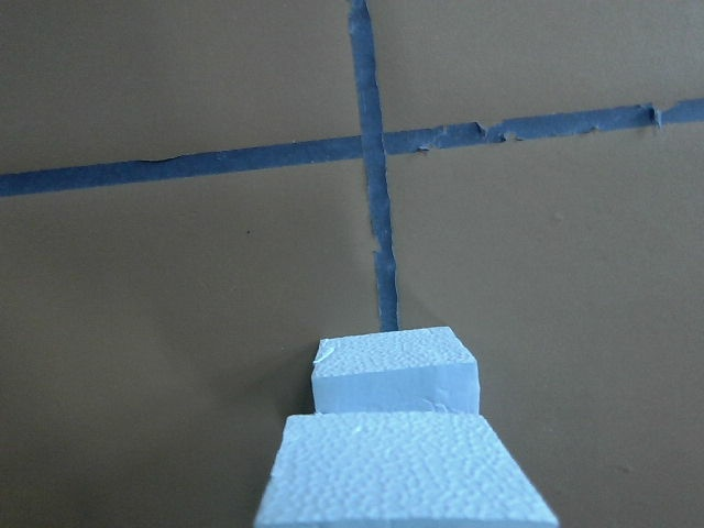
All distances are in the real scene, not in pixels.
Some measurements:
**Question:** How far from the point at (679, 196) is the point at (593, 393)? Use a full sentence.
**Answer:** The estimated distance from the point at (679, 196) to the point at (593, 393) is 99 mm.

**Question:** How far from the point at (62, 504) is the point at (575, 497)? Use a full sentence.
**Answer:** The estimated distance from the point at (62, 504) to the point at (575, 497) is 249 mm.

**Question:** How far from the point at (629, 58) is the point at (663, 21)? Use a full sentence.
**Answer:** The estimated distance from the point at (629, 58) to the point at (663, 21) is 22 mm.

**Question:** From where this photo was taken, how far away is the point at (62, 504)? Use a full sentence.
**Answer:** Relative to the camera, the point at (62, 504) sits at a depth of 247 mm.

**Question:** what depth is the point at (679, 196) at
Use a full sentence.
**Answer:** Measured from the camera, the point at (679, 196) is 232 mm away.

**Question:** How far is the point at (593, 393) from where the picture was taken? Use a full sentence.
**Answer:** The picture puts the point at (593, 393) at a depth of 242 mm.

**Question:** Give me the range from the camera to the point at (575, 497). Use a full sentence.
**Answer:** From where the picture was taken, the point at (575, 497) is about 248 mm away.

